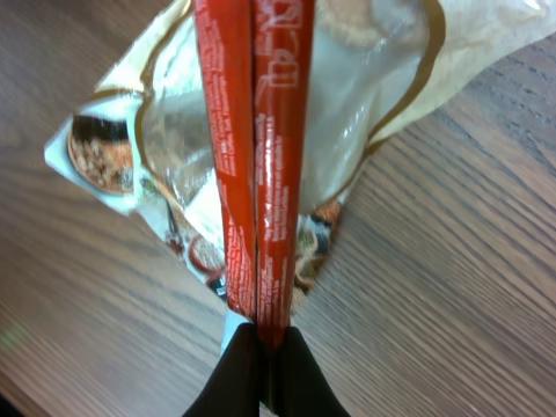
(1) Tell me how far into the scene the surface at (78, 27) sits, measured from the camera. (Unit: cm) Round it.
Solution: It's 21 centimeters away.
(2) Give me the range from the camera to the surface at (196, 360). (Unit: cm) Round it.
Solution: Its depth is about 24 centimeters.
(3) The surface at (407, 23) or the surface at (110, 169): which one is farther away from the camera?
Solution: The surface at (110, 169) lies farther out.
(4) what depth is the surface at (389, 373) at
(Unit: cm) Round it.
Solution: Around 20 centimeters.
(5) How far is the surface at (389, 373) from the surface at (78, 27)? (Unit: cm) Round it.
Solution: I get 25 centimeters.
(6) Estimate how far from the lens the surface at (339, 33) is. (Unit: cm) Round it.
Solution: Roughly 15 centimeters from the viewpoint.
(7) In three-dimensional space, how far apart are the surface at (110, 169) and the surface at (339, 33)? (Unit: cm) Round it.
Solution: Somewhere around 12 centimeters.
